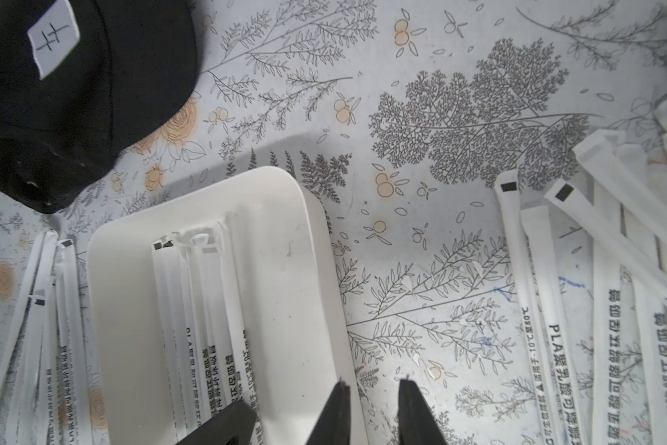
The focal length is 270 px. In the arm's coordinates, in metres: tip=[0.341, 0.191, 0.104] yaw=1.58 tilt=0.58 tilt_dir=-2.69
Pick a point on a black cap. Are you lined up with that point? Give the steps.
Black cap: at (68, 118)
Going straight down, the gripper lands at: (411, 330)
Error right in the image ≈ -0.261 m
Error up in the image ≈ 0.144 m
Image right, in the arm's axes = (cos(yaw), sin(yaw)) = (cos(1.58), sin(1.58)) = (-0.009, 1.000)
Image up, in the arm's axes = (-sin(yaw), cos(yaw)) = (-1.000, -0.009)
Move = error right * image right + error up * image up = -0.261 * (-0.009, 1.000) + 0.144 * (-1.000, -0.009) = (-0.142, -0.262) m
Goal = tip + move = (0.341, 0.191) + (-0.142, -0.262) = (0.199, -0.071) m
Distance to move = sqrt((-0.142)^2 + (-0.262)^2) = 0.298 m
Lined up (within 0.02 m)? 0.298 >= 0.02, so no
